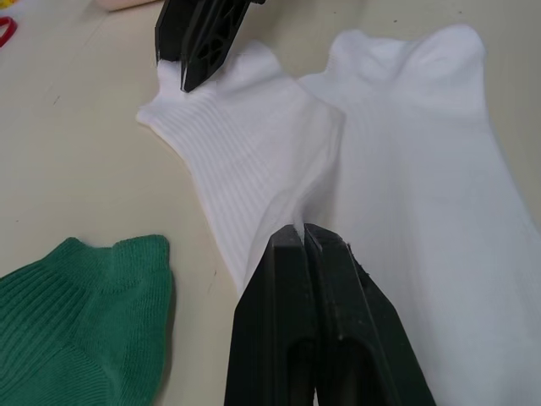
(1) Measured from the camera, is point x=35, y=320 farther than point x=465, y=226?
Solution: Yes
(2) Please tell me the depth of point x=189, y=105 as seen from the camera. (Unit: cm)
Solution: Approx. 21.7 cm
(3) is the camera less than 10 cm away from point x=269, y=188
Solution: No
(4) If I'm looking through this camera, how far away is point x=500, y=110? (Unit: cm)
Solution: Approx. 14.5 cm
